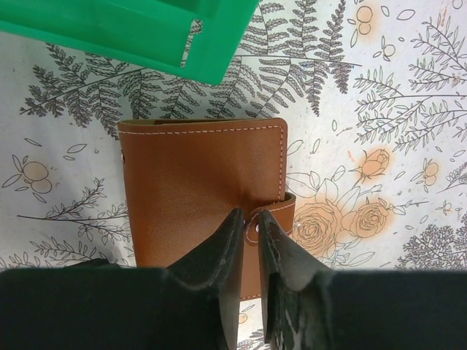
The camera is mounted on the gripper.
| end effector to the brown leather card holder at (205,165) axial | 1.5cm |
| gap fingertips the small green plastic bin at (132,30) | 9.0cm |
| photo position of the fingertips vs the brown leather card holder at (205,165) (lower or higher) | lower |
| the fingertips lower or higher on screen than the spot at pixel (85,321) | higher |
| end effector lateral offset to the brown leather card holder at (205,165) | left by 2.1cm |
